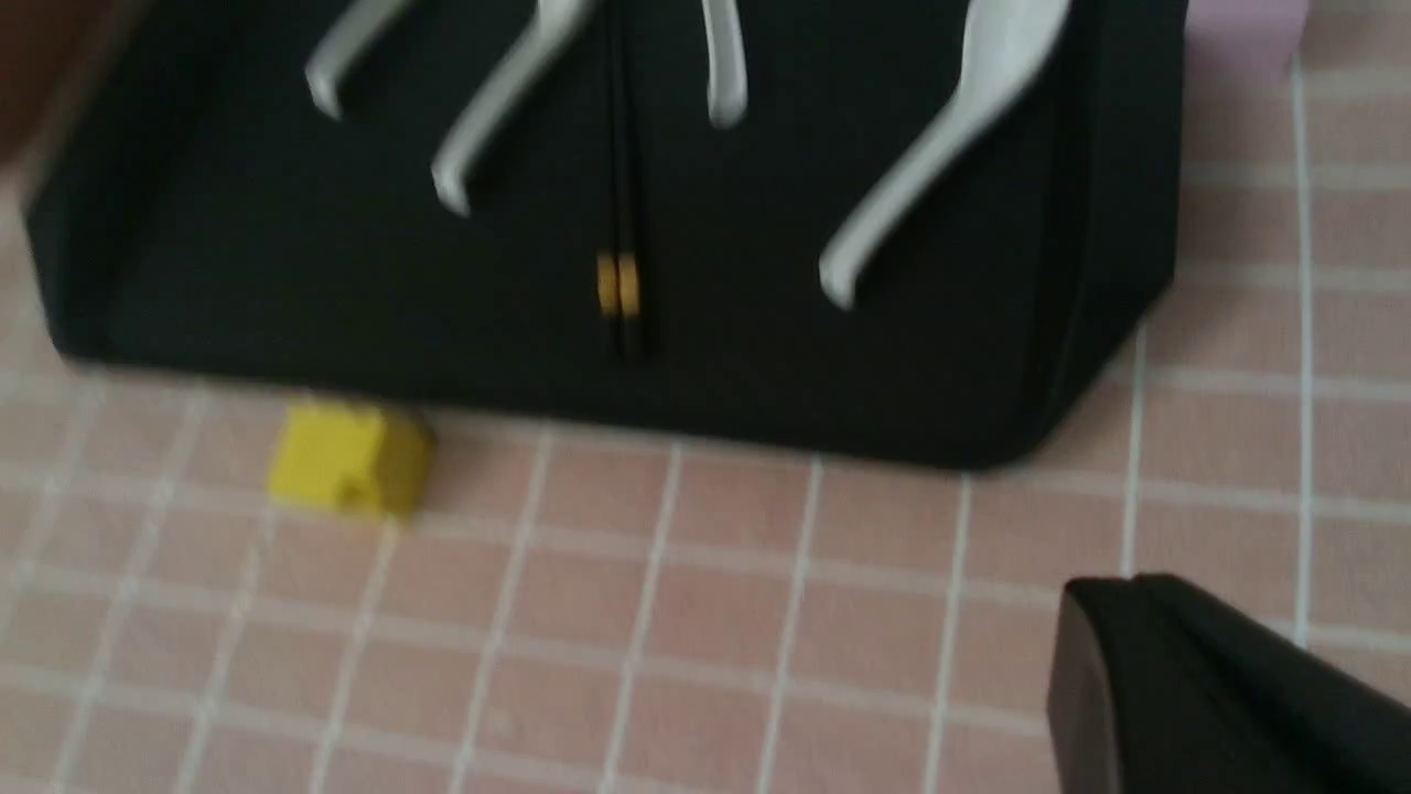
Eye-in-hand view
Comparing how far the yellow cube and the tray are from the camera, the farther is the tray.
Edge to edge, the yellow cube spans 5.3 cm.
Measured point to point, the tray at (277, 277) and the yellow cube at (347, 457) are 11.1 cm apart.
